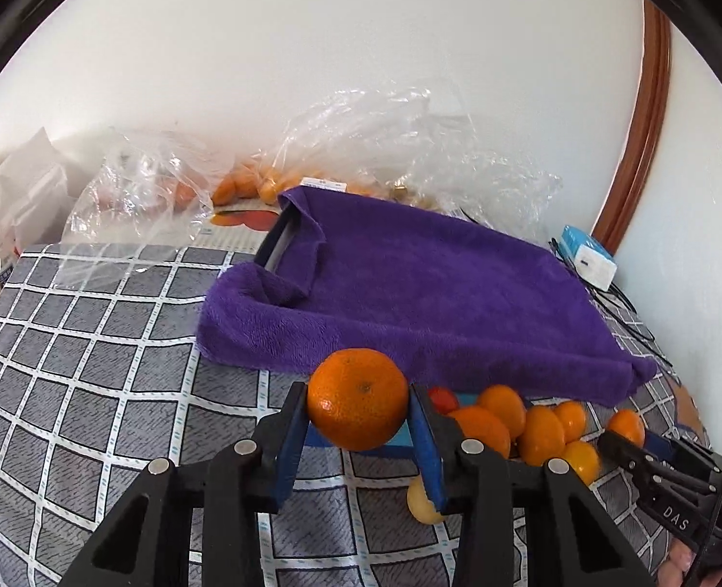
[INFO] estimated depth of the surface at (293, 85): 34.2 cm
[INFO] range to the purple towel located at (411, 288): 24.7 cm
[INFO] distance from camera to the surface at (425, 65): 34.2 cm
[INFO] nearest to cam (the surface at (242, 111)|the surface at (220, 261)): the surface at (220, 261)
